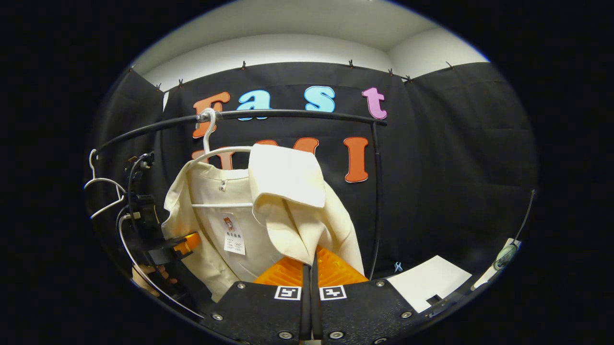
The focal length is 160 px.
**Question:** The black curved metal rail near (287, 114) vs the cream woven fabric garment near (225, 225): is the first one nearer the camera?
**Answer:** No

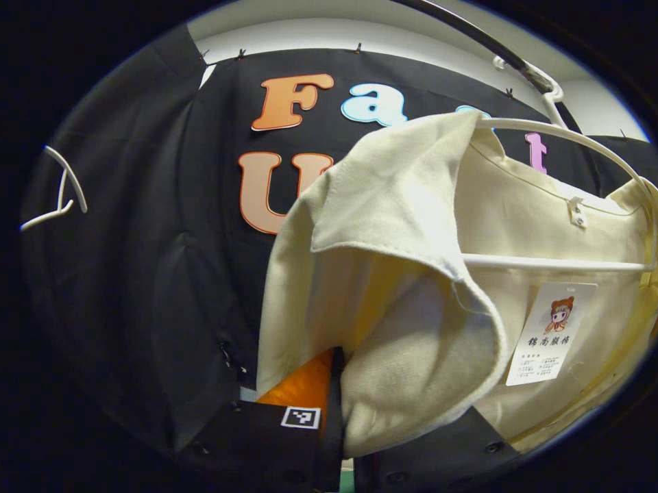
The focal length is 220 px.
**Question:** The surface at (506, 298) vs the surface at (253, 208): is the first one nearer the camera?
**Answer:** Yes

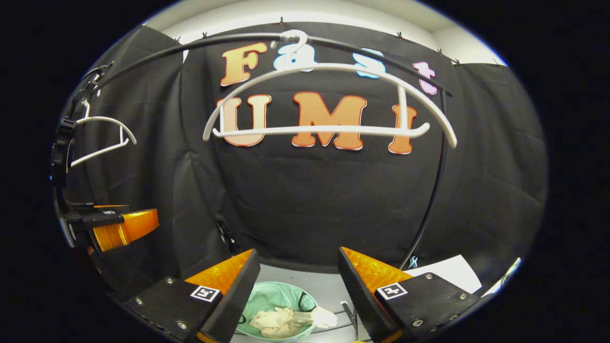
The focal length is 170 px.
**Question:** The black cloth wall near (325, 194) vs the surface at (390, 257): is the first one nearer the camera?
**Answer:** Yes

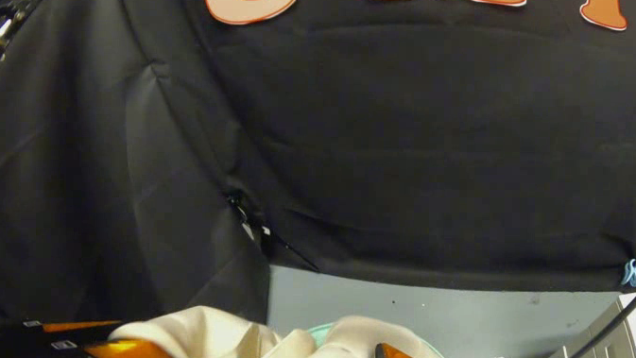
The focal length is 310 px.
**Question:** The surface at (382, 8) vs the surface at (552, 179): is the first one nearer the camera?
**Answer:** Yes

